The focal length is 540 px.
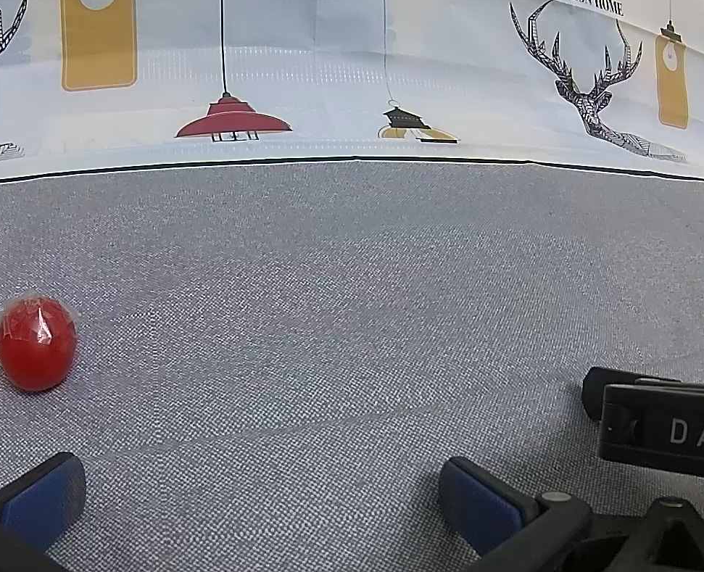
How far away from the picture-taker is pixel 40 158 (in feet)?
1.019

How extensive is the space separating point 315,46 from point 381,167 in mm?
147

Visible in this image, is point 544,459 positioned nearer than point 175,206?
Yes

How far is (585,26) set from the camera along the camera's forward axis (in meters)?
0.485

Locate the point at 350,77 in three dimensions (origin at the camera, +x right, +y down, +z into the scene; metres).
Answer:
(0.003, -0.172, 0.424)

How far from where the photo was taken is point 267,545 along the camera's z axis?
12.6 centimetres

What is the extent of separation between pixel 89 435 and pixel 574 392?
0.171 metres

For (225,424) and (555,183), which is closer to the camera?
(225,424)

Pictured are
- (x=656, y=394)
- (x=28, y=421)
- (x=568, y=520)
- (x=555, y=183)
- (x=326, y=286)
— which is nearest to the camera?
(x=568, y=520)

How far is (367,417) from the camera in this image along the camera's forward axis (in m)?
0.169

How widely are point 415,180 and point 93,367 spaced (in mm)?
224

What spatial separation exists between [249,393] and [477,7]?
42.8 cm

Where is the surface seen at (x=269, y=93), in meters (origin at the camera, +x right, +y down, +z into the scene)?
(-0.060, -0.150, 0.399)

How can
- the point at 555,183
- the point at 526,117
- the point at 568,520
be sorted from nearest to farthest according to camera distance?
the point at 568,520
the point at 555,183
the point at 526,117

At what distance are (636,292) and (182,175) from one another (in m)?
0.261

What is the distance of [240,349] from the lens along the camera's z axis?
0.188 metres

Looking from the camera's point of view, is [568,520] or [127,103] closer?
[568,520]

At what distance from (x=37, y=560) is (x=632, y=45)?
0.659 metres

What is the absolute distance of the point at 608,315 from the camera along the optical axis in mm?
238

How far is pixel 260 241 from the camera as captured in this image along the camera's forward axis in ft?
0.816

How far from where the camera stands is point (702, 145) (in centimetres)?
57.0

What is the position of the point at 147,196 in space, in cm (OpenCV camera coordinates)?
(-10.9, -5.0, 27.5)

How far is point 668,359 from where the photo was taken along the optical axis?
0.707ft
